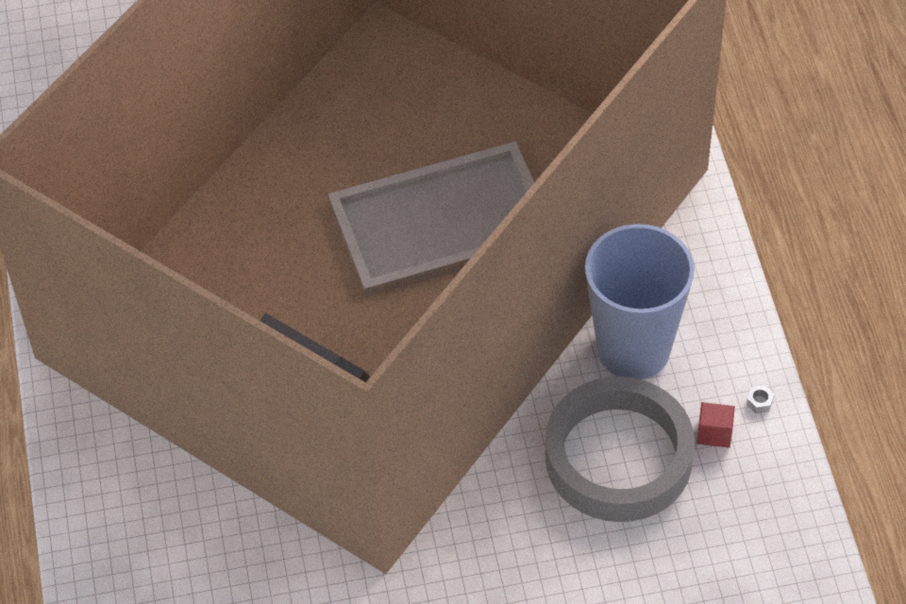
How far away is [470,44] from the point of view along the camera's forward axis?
5.722ft

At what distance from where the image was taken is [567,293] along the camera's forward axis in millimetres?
1544

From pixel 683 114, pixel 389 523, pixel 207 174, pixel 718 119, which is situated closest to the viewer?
pixel 389 523

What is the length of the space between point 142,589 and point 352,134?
0.393 metres

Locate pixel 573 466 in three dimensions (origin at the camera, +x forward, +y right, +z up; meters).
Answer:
(1.544, 0.080, -0.110)

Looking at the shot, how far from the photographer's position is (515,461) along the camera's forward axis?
154.7 centimetres

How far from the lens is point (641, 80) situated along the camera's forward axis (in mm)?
1466

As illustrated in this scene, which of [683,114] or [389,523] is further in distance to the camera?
[683,114]

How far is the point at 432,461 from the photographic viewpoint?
147.4 cm

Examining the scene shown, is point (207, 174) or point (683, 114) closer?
point (683, 114)

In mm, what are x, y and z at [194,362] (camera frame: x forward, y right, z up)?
(1440, -160, -38)

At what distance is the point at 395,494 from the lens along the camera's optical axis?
1444 millimetres

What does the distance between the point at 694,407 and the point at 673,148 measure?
17.8 centimetres

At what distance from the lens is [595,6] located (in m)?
1.617

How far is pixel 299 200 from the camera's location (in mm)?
1673

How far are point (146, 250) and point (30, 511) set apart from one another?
731 millimetres

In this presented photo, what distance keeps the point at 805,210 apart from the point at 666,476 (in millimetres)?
1038
